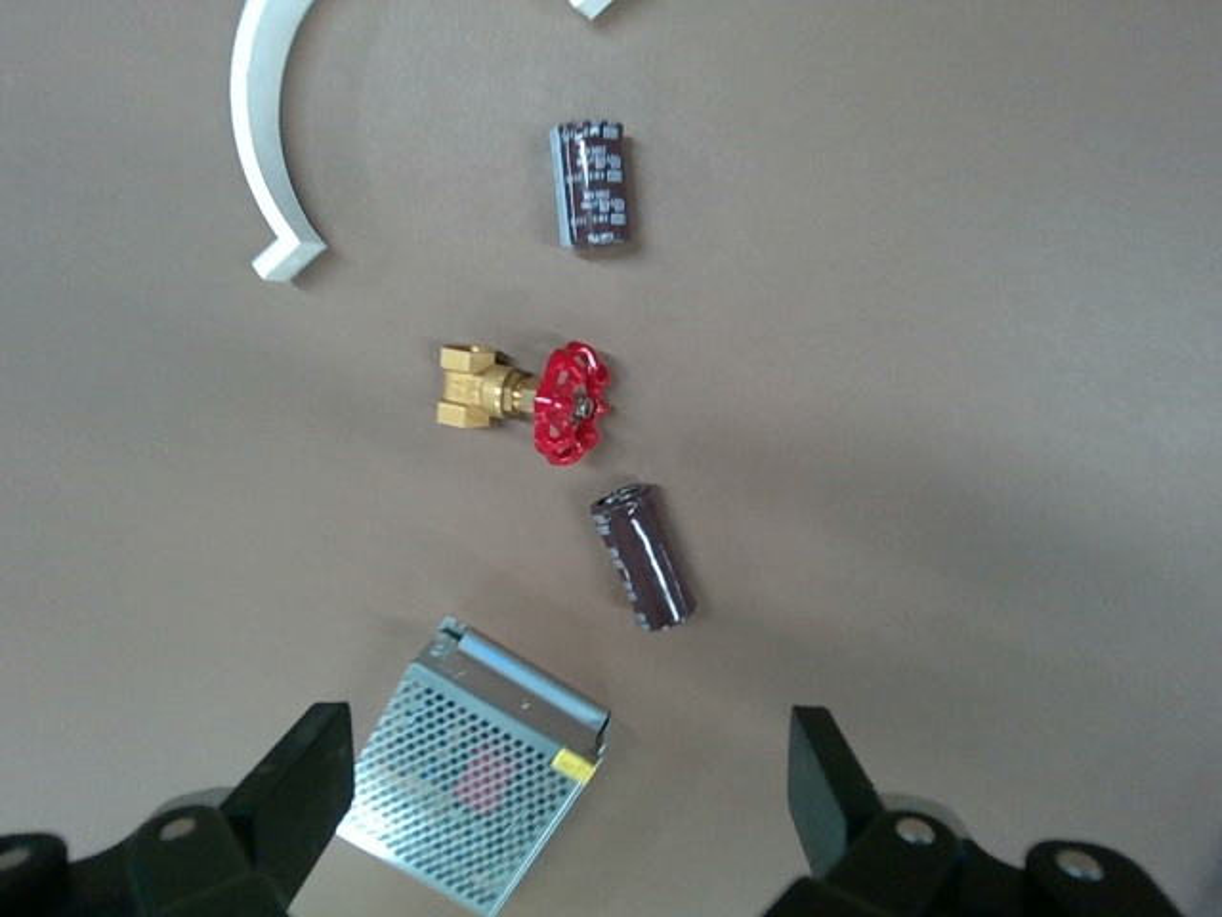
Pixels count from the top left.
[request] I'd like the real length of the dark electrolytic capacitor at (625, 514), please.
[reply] 66 mm.
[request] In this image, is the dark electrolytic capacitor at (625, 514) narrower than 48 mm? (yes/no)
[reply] Yes.
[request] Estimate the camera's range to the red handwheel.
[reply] 301 mm.
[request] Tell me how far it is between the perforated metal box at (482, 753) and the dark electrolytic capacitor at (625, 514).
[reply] 136 mm.
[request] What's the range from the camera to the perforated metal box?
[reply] 351 mm.
